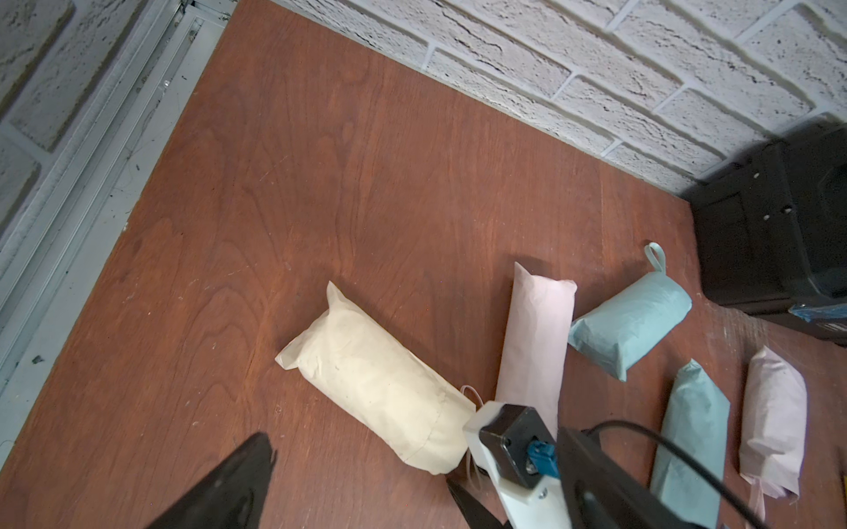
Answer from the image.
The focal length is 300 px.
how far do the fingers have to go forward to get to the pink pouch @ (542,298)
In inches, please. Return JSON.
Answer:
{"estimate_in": 7.8}
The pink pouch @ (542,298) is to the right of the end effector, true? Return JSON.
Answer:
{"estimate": true}
